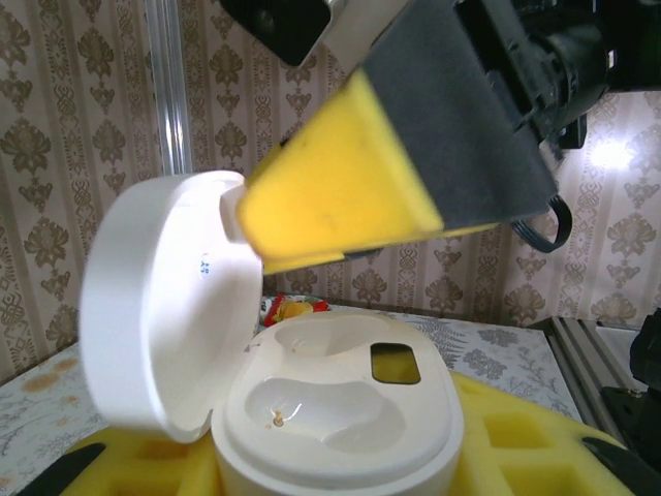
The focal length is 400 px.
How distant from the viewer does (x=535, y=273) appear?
0.694 meters

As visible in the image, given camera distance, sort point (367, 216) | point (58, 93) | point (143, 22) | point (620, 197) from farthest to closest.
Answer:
point (143, 22) → point (620, 197) → point (58, 93) → point (367, 216)

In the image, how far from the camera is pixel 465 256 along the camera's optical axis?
719 millimetres

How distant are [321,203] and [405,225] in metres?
0.017

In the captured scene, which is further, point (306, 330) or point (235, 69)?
point (235, 69)

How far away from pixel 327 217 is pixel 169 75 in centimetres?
81.0

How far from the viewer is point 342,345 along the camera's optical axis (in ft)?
0.260

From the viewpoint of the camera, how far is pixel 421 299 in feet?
2.509

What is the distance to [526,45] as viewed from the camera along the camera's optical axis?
4.35 inches

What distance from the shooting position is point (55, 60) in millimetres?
566

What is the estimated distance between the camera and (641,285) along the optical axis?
655 mm

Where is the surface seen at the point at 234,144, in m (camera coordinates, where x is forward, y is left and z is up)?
(0.782, 0.193, 0.203)

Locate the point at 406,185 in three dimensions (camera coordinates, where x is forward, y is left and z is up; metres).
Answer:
(0.076, -0.014, 0.012)

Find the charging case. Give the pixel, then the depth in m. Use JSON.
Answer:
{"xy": [341, 413], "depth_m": 0.062}

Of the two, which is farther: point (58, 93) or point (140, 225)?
point (58, 93)

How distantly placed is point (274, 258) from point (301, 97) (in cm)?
69.4

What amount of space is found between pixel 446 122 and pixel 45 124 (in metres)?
0.661

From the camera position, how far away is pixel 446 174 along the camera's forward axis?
0.080 metres
